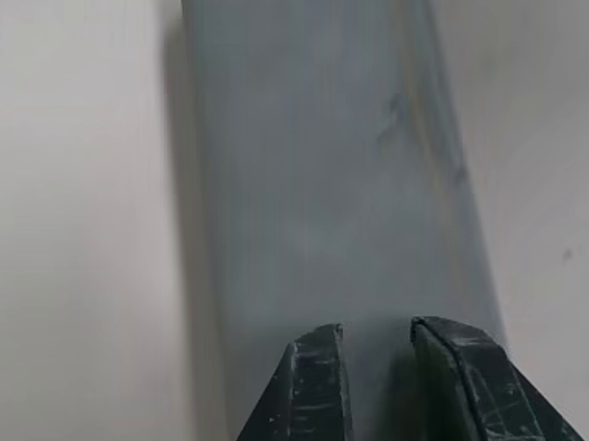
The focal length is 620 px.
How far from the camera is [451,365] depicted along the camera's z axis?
7.7 centimetres

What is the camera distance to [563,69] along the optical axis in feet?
0.508

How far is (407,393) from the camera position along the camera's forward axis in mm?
99

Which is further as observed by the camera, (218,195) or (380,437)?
(218,195)

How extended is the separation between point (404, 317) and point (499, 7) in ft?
0.317

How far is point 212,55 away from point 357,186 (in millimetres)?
43

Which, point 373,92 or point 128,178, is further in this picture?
point 128,178

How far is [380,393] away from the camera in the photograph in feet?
0.328

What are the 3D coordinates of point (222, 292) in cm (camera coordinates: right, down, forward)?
(-1.4, 1.4, 11.7)

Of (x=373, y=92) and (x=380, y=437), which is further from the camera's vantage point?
(x=373, y=92)

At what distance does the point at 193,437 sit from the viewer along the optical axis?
0.137 m

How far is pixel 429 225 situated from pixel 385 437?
0.128 ft

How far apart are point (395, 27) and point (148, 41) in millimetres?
73

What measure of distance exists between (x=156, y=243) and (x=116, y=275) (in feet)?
0.043

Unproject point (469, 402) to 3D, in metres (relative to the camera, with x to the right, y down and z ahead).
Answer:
(0.020, 0.021, 0.070)

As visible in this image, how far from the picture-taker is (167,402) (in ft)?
0.460

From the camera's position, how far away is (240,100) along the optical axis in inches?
4.94

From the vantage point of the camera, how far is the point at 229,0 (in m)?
0.131

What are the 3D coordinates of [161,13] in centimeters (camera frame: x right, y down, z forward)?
(-3.5, -5.5, 17.0)

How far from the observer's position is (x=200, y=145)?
0.429ft

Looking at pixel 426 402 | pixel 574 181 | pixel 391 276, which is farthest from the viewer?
pixel 574 181

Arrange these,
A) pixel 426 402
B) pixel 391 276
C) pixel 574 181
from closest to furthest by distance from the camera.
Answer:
pixel 426 402
pixel 391 276
pixel 574 181

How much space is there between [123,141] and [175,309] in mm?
47
